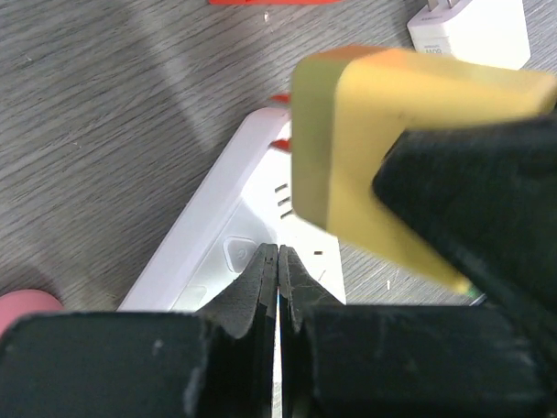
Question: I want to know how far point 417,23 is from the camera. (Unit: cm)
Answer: about 18.6 centimeters

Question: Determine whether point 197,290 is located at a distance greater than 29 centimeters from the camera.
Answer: no

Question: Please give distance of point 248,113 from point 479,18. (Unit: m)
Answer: about 0.126 meters

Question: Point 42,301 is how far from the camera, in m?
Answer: about 0.145 meters

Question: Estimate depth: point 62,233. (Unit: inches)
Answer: about 5.9 inches

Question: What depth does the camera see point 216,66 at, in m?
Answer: about 0.155 meters

